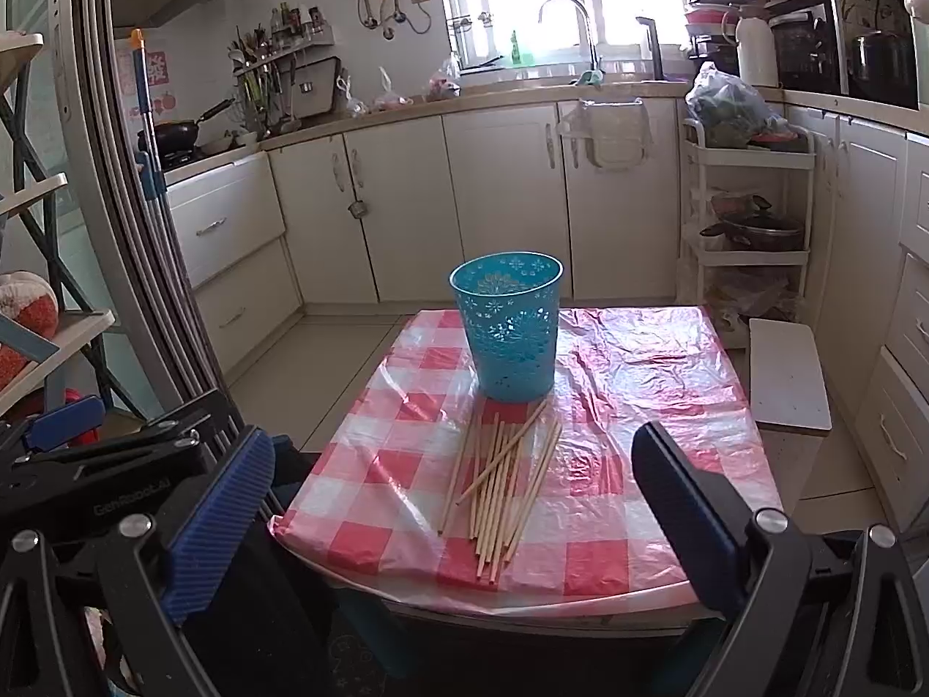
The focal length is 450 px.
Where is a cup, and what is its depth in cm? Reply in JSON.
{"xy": [510, 324], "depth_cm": 50.1}
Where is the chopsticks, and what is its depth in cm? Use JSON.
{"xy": [501, 489], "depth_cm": 42.9}
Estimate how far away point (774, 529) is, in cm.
6.4
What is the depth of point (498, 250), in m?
1.54
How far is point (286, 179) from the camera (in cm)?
162.3
